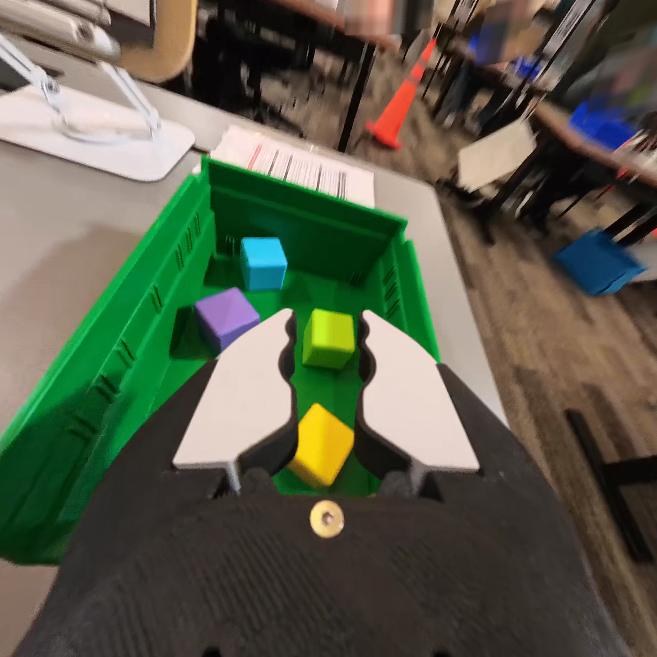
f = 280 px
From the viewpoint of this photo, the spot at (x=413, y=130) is 3.12 m away.
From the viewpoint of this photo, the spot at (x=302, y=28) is 1.31 m away.
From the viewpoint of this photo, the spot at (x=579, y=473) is 1.16 m away.
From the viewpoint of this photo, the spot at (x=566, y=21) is 1.90 m away.
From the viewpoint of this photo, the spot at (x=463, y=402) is 0.08 m away.
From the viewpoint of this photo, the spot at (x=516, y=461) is 0.06 m away.
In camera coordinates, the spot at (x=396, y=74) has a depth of 4.47 m.
